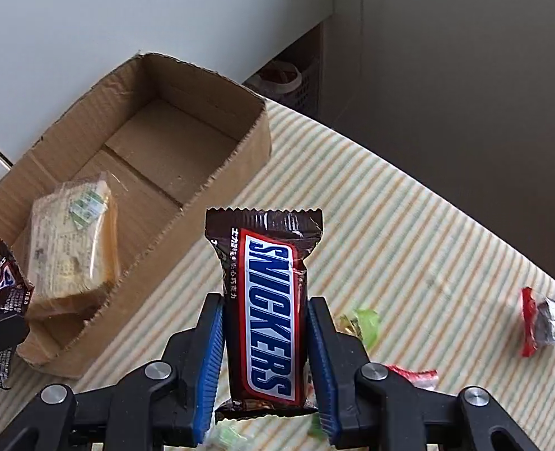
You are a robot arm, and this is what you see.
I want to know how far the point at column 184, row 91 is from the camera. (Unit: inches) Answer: 12.1 in.
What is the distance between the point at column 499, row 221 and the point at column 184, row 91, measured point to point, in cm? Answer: 74.2 cm.
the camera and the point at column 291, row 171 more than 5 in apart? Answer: Yes.
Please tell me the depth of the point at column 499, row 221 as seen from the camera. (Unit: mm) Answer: 702 mm.
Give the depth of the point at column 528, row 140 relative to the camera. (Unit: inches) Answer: 19.9 in.
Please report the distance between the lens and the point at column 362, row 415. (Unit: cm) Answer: 7.0 cm.
